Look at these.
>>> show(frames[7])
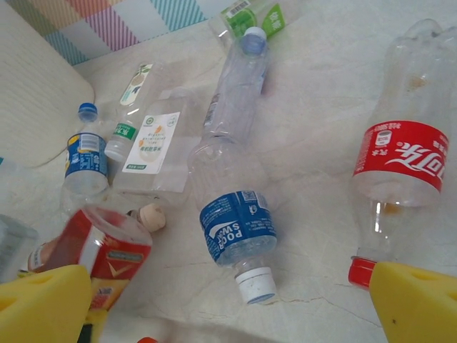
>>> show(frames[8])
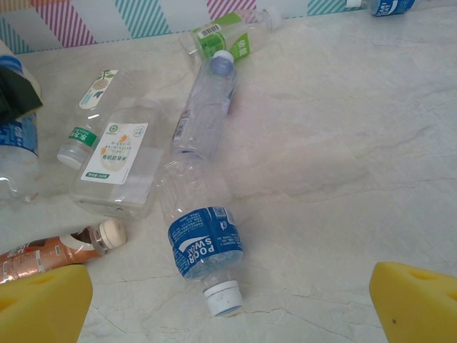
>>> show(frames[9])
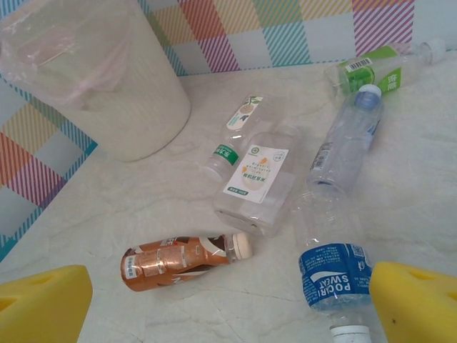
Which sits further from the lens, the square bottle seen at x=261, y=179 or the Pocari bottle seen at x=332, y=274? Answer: square bottle
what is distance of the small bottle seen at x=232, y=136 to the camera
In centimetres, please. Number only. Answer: 44.0
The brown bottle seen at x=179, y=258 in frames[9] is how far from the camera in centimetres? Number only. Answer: 33.9
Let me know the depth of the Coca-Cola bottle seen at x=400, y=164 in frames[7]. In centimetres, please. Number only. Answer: 20.1
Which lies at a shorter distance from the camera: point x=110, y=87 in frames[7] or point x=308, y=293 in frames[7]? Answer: point x=308, y=293 in frames[7]
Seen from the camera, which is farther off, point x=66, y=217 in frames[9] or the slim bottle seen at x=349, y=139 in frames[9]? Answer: point x=66, y=217 in frames[9]
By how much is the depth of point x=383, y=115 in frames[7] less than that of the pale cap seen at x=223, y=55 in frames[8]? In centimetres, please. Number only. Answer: 17.5
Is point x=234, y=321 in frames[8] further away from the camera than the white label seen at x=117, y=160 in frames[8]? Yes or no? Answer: no
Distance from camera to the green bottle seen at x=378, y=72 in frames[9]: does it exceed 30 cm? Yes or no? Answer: yes
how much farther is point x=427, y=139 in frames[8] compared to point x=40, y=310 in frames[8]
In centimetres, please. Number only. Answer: 24.5
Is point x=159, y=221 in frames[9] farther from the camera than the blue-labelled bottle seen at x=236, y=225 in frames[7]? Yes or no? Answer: yes
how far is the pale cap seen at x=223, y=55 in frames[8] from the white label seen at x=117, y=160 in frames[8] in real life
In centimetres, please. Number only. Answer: 21.3
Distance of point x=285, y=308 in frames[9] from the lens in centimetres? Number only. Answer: 30.5
